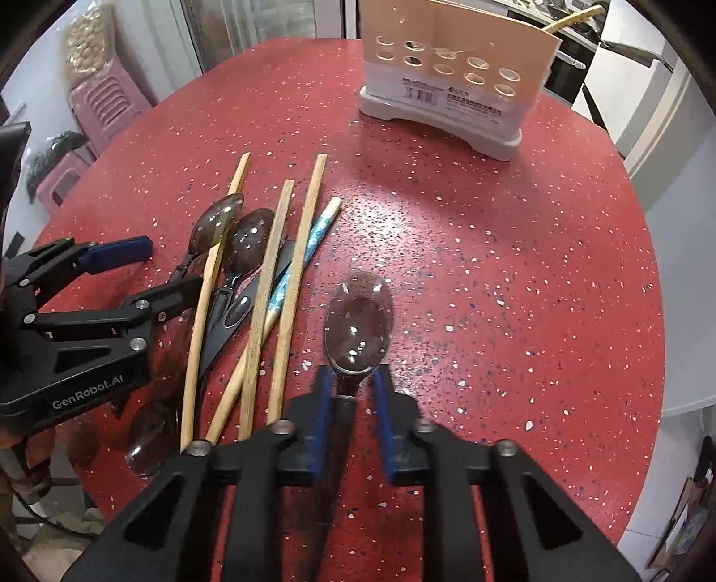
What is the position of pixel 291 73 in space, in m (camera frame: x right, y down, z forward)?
(-0.081, -0.323, 0.274)

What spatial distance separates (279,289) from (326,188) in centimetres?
8.2

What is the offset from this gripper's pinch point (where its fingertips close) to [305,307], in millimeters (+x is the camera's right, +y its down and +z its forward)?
(-24, -36, 13)

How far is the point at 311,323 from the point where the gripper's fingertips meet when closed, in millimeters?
36

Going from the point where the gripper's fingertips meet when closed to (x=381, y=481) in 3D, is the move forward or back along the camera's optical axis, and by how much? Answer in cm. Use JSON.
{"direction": "back", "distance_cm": 2.0}

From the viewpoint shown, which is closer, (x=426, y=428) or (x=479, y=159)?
(x=426, y=428)

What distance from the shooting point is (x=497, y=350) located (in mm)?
130

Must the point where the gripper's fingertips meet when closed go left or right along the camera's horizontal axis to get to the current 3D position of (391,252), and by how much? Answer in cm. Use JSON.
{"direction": "right", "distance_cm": 2.2}

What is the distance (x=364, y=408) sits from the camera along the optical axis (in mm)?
123

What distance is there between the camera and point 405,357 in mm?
131

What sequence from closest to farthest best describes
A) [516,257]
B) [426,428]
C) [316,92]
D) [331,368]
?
[426,428] < [331,368] < [516,257] < [316,92]

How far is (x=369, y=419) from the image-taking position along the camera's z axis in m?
0.121

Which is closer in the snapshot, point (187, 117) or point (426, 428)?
point (426, 428)

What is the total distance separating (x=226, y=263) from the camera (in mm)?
150

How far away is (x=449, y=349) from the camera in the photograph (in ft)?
0.432

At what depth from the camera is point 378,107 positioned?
0.198 m

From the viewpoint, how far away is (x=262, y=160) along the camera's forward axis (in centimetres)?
19.1

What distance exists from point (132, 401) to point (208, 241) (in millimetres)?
111

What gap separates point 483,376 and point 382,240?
3.70 inches

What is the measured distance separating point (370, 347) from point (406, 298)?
1.38 inches

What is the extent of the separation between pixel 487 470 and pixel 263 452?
0.064 m

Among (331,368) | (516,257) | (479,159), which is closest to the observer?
(331,368)

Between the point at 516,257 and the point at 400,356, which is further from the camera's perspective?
the point at 516,257

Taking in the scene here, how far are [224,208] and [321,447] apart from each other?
14.3 cm

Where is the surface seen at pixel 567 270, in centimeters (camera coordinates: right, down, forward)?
(15.2, -2.5, 14.8)

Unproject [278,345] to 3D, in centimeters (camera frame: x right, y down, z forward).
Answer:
(-3.4, 1.8, 12.4)

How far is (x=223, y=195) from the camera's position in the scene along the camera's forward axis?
0.581 ft
